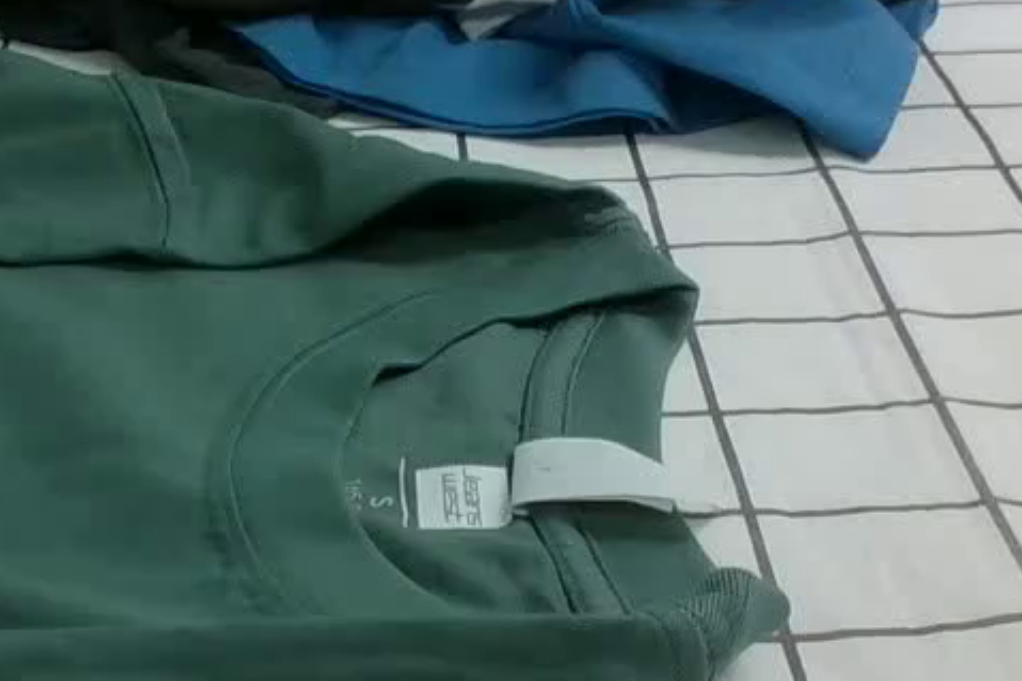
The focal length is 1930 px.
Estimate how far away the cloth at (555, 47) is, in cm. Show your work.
Actual span ≈ 19.4 cm
Edge pixels: (239, 30), (915, 68)
Span in the image = sqrt((915 - 239)^2 + (68 - 30)^2) = 677 px
Depth = focal length * actual span / span in the image = 1930 * 19.4 / 677 = 55.3 cm
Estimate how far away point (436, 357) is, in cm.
45.5
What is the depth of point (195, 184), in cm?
51.5
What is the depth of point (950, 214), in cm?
50.3
